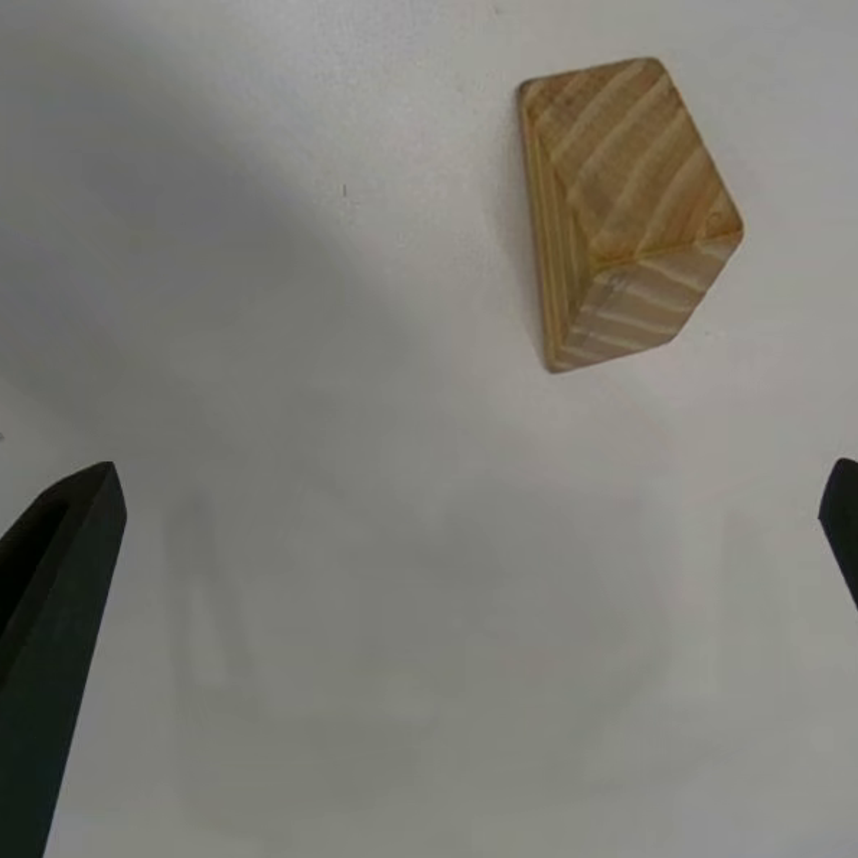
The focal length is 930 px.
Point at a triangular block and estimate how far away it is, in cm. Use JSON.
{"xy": [626, 211], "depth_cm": 13.8}
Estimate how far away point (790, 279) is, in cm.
17.2
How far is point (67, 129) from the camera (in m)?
0.13
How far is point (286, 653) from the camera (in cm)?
17.8
